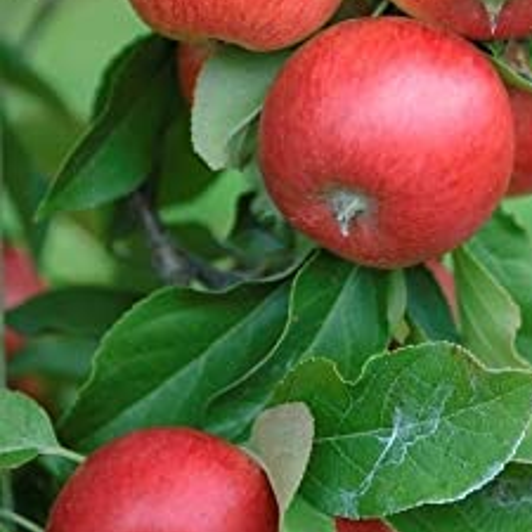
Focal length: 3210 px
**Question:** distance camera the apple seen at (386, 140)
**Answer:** 36.7 in

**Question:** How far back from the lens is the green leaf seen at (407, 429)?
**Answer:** 36.0 in

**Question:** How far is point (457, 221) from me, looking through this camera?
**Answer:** 37.5 in

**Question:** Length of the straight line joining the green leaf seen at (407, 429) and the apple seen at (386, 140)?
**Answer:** 3.3 in

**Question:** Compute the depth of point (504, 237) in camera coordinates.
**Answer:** 40.9 in

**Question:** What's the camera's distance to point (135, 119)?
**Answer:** 41.6 in

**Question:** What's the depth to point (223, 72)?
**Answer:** 38.3 in

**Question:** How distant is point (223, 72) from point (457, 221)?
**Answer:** 3.4 in

